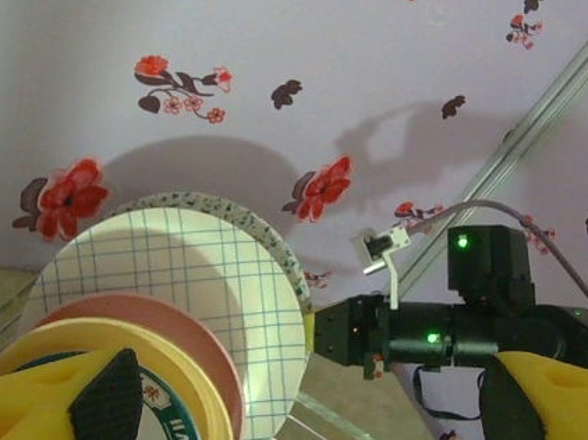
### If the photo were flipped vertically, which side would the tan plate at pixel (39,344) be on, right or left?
Left.

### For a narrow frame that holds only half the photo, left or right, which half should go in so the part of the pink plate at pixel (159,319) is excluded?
Right.

